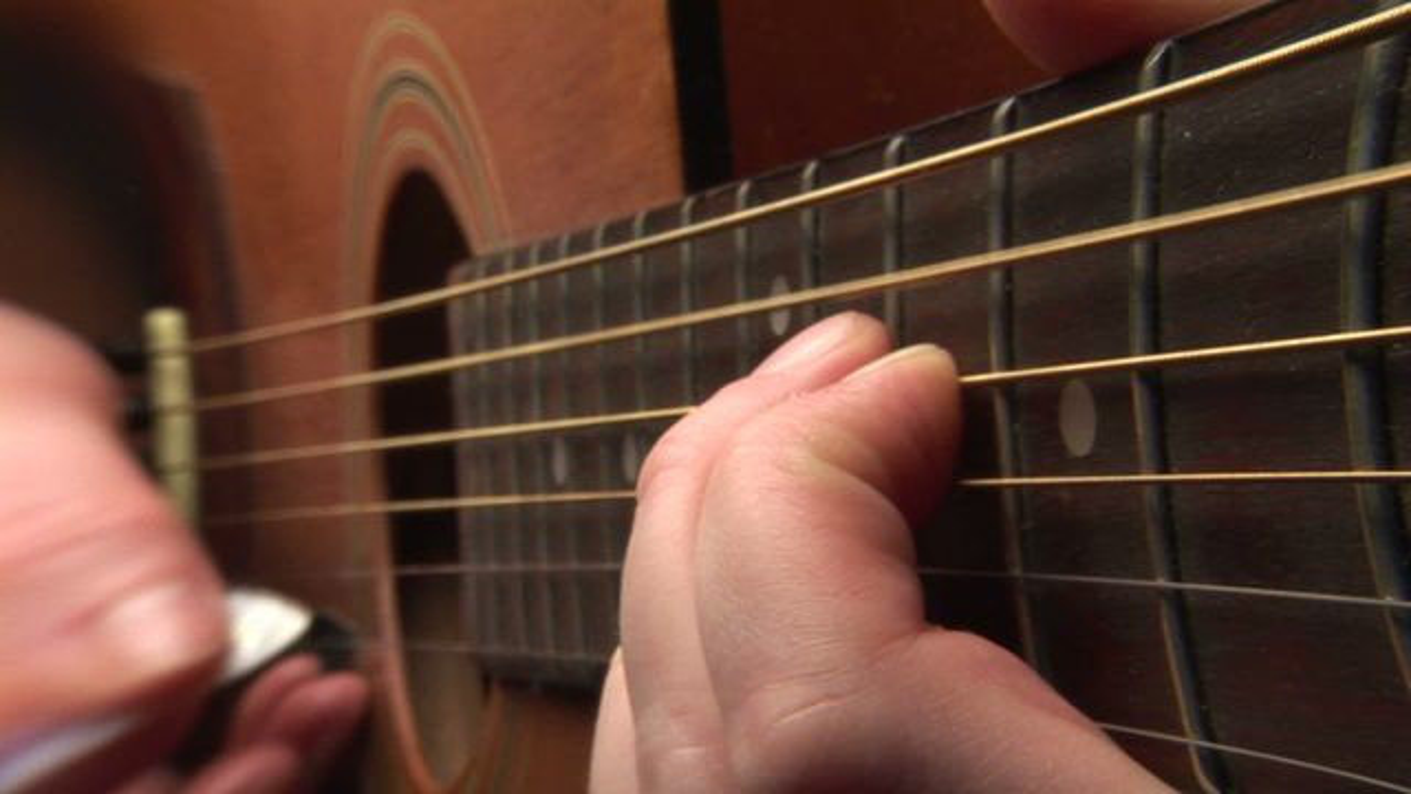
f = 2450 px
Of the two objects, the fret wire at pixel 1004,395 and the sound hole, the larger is the sound hole.
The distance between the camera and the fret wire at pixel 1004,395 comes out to 0.25 metres.
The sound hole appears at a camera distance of 0.37 metres.
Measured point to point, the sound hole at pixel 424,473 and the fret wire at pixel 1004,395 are 0.14 metres apart.
